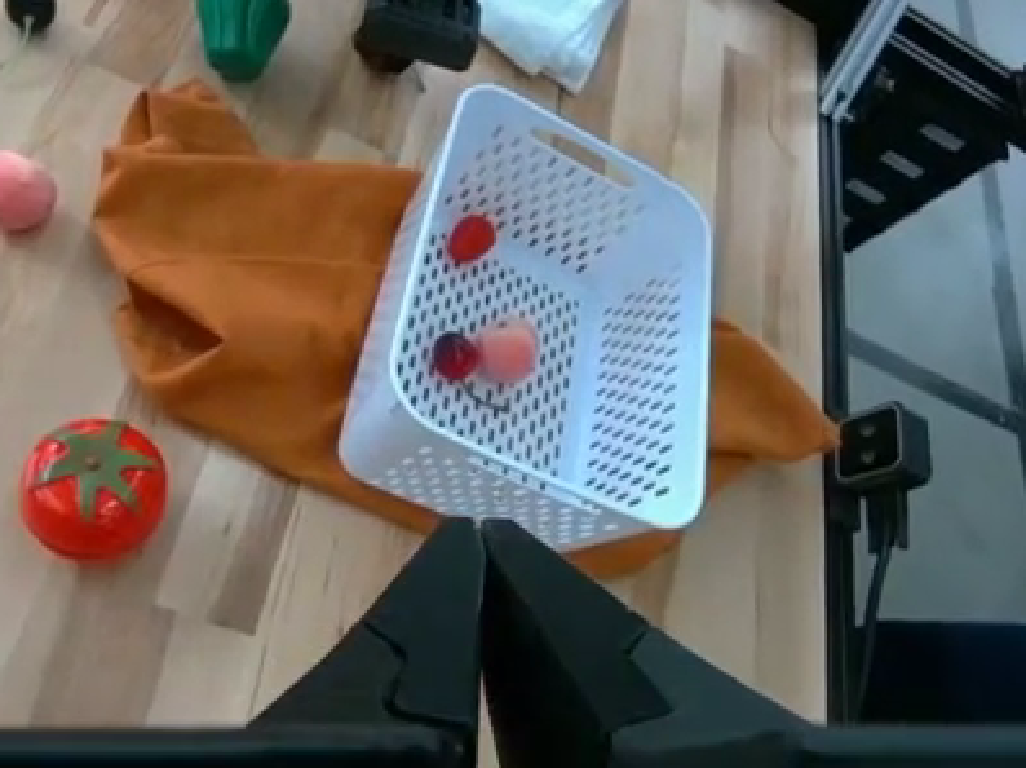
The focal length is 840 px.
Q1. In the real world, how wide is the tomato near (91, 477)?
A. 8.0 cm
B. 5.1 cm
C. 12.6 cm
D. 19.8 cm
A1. B

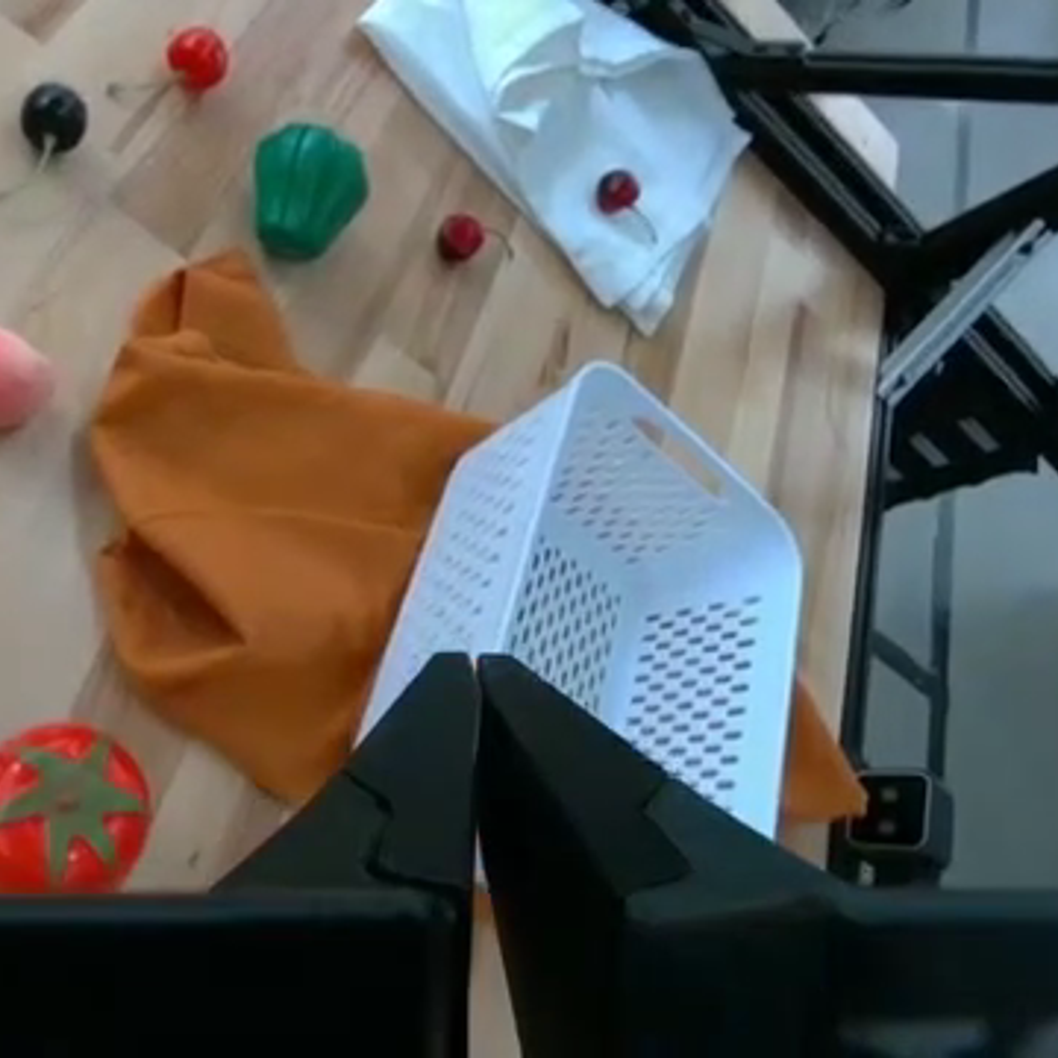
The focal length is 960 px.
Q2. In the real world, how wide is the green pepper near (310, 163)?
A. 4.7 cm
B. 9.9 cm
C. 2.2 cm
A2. A

